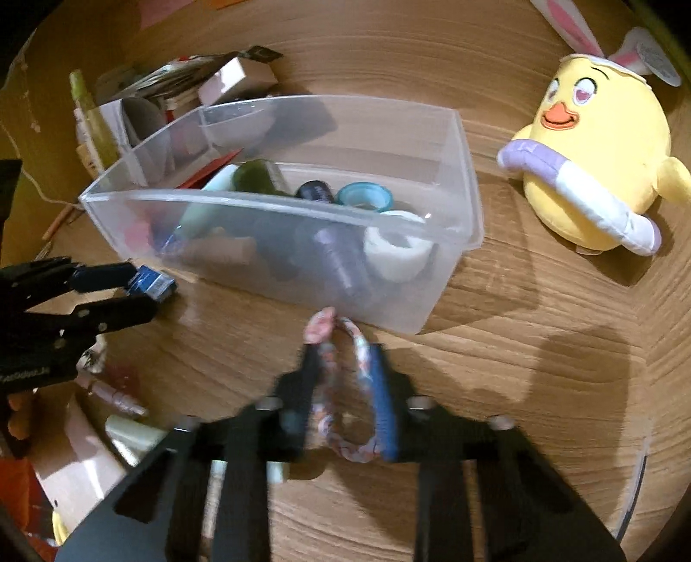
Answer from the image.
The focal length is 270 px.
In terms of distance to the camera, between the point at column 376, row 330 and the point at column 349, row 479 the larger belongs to the point at column 376, row 330.
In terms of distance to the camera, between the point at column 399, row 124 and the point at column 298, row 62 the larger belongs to the point at column 298, row 62.
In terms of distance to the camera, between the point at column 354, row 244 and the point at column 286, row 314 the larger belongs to the point at column 286, row 314.
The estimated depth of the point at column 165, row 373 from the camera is 125mm.
